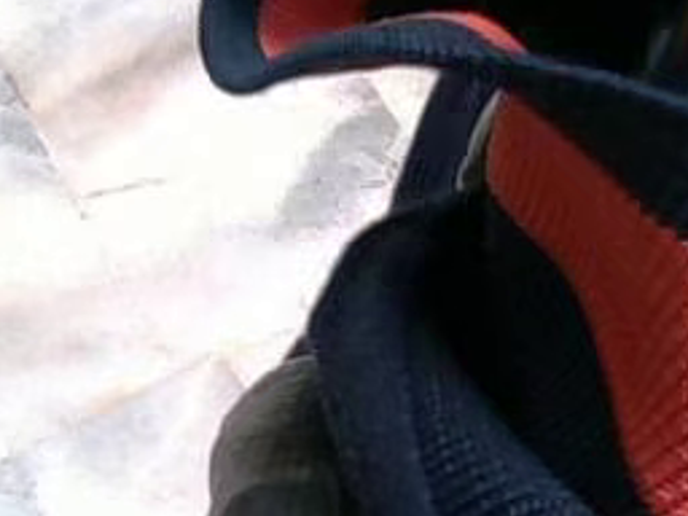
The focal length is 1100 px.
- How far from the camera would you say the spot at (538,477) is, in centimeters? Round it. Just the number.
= 6
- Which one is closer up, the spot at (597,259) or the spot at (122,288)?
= spot at (597,259)
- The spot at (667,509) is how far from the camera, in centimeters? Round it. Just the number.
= 6
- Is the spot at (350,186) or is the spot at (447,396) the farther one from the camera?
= spot at (350,186)
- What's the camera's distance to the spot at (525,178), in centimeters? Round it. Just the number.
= 6
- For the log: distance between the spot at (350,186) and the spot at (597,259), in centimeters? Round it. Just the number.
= 97
